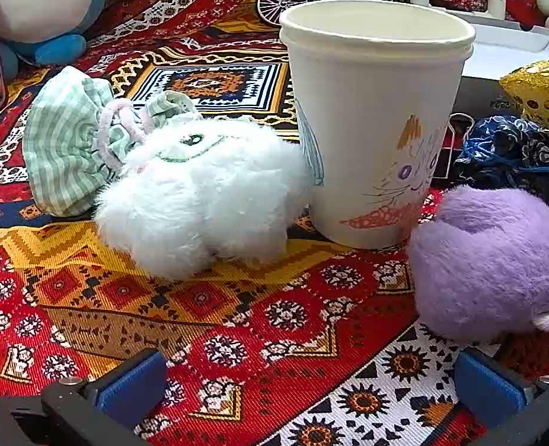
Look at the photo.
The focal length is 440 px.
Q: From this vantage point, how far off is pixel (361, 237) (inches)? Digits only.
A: 7.5
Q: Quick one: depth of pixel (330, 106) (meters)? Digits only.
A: 0.154
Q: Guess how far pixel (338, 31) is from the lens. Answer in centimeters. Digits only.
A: 18.2
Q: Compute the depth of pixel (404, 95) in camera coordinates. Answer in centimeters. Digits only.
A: 14.1
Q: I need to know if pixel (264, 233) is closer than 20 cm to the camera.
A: Yep.
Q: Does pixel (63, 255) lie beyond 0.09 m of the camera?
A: Yep.
